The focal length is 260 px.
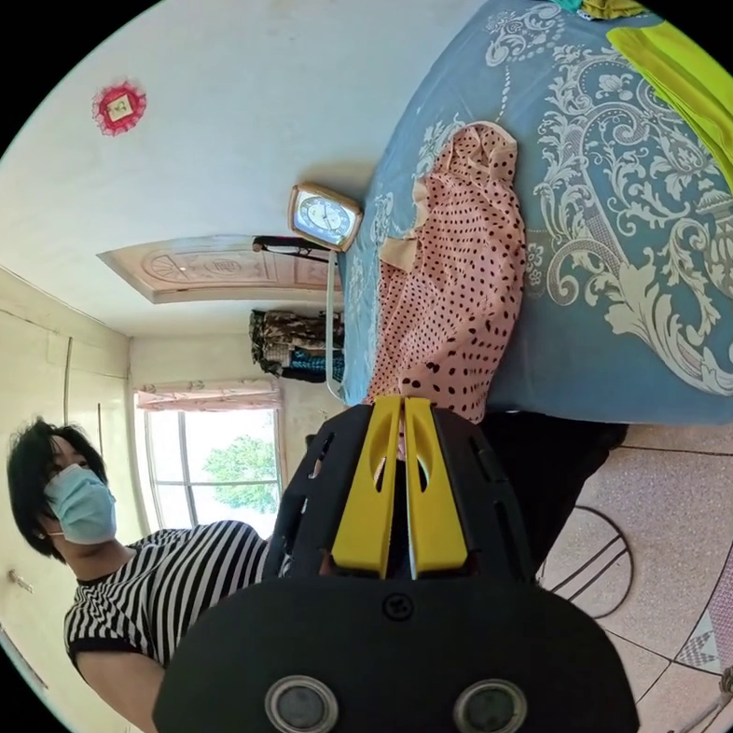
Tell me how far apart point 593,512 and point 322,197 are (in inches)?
57.53

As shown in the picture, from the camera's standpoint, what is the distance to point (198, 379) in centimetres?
294.2

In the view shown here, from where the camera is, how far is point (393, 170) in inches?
27.74

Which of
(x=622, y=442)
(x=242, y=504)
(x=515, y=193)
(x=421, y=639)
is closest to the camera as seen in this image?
(x=421, y=639)

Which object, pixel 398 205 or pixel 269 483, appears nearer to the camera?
pixel 398 205

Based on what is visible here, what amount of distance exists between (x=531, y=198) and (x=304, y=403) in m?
3.10

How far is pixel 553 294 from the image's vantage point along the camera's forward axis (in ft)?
0.70

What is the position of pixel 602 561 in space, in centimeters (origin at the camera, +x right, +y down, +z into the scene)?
(61.6, 49.3, 37.0)

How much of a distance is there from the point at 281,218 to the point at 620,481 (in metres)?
1.69

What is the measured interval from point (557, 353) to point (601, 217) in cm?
14.1

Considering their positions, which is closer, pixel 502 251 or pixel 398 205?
pixel 502 251

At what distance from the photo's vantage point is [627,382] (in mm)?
144

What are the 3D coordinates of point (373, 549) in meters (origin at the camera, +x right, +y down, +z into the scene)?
(0.001, 0.045, 0.055)

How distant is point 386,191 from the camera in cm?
75.9

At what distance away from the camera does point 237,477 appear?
307.9 cm

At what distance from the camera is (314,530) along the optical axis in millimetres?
60

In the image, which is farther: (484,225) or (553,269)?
(484,225)

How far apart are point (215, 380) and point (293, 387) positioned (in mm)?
982

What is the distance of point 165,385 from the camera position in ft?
9.21

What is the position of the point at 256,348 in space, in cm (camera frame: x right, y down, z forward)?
(-105.1, -19.4, 243.7)

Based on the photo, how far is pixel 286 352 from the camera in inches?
95.36

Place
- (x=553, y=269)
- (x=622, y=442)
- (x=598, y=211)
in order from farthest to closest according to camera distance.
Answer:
(x=622, y=442), (x=553, y=269), (x=598, y=211)

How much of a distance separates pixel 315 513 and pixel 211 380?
3474mm
